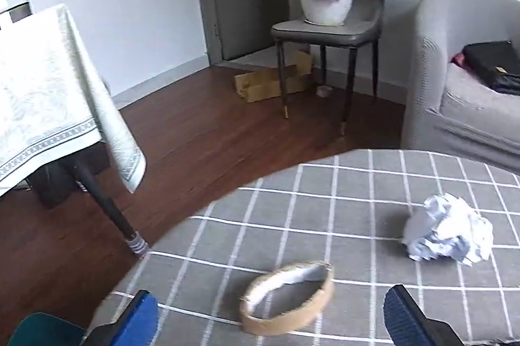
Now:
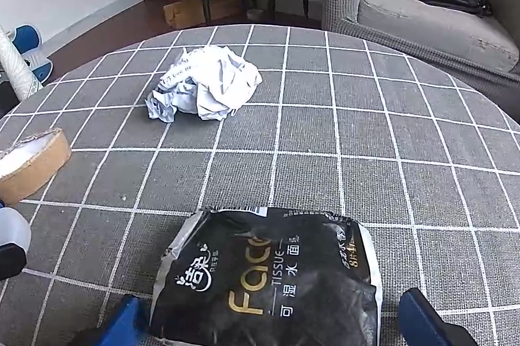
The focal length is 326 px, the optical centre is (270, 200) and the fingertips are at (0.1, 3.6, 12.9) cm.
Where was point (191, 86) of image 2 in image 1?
[459, 241]
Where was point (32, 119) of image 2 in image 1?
[245, 230]
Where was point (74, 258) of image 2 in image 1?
out of view
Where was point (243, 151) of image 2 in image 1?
[482, 289]
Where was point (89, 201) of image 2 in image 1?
[379, 336]
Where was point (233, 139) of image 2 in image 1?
[471, 278]
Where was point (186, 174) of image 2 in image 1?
[452, 310]
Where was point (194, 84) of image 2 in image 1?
[461, 240]
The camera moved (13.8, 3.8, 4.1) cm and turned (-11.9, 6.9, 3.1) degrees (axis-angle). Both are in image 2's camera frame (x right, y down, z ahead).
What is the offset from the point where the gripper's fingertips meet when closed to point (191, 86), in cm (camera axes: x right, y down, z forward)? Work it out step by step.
Match in image 1: (459, 241)
Lens distortion: too large to triangulate
Depth ≈ 15.6 cm
Right of the camera ≈ -4.0 cm
Down from the camera ≈ -5.9 cm
Offset = (right, down, depth) − fingertips = (-4.0, -5.9, 15.6) − (0.1, 3.6, 12.9) = (-4.1, -9.5, 2.7) cm
Would closing now pinch that exact spot? no
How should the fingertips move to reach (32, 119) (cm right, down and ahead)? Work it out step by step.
Match in image 1: (245, 230)
Lens distortion: too large to triangulate
Depth ≈ 19.9 cm
Right of the camera ≈ -18.6 cm
Down from the camera ≈ -6.4 cm
Offset = (right, down, depth) − fingertips = (-18.6, -6.4, 19.9) − (0.1, 3.6, 12.9) = (-18.7, -10.0, 7.0) cm
Would closing now pinch that exact spot? no
